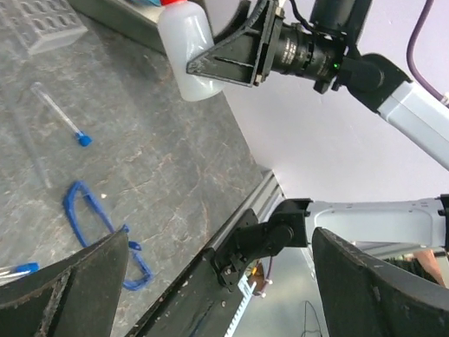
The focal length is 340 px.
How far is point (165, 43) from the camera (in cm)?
40.5
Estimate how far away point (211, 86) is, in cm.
43.1
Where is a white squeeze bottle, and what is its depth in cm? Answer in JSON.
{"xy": [182, 26], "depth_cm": 38.9}
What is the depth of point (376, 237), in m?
0.500
